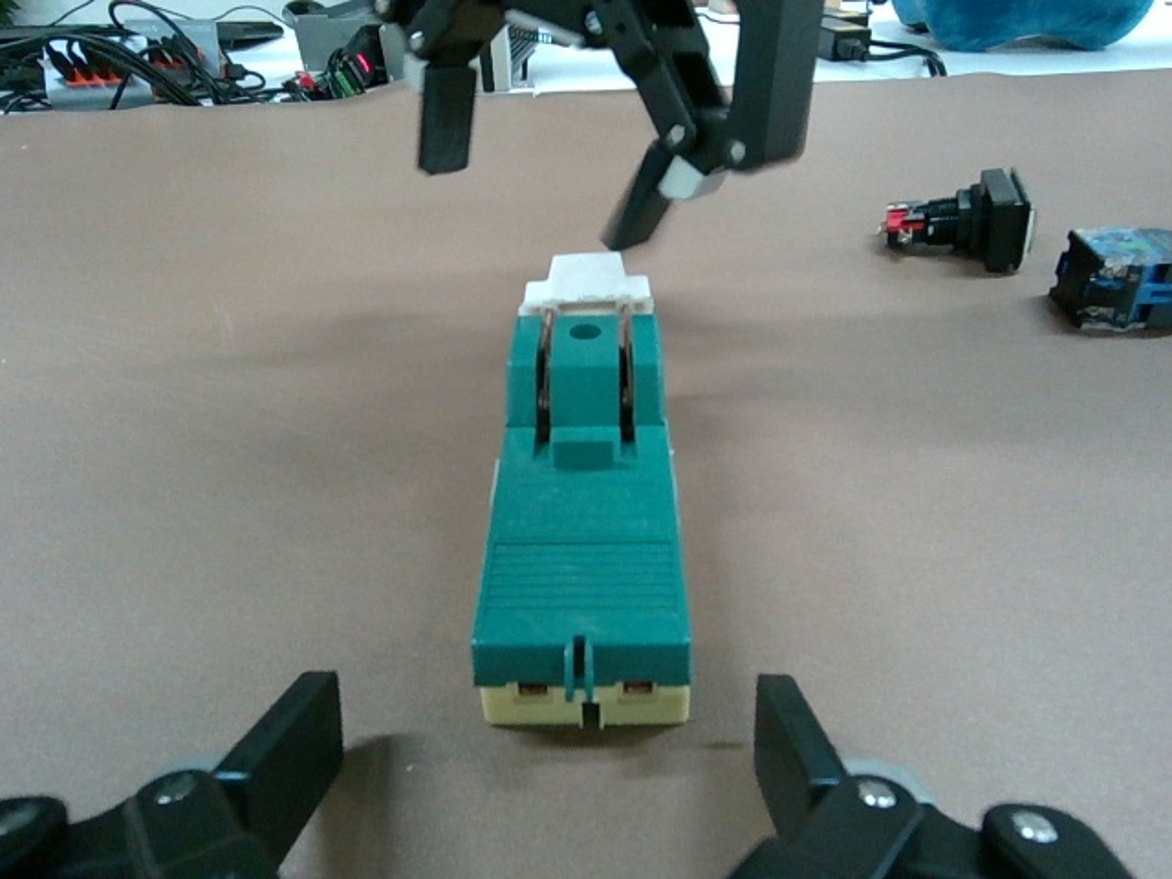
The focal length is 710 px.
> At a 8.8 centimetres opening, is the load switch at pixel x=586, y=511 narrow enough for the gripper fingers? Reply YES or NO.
YES
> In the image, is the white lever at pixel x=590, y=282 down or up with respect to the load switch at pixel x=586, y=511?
up
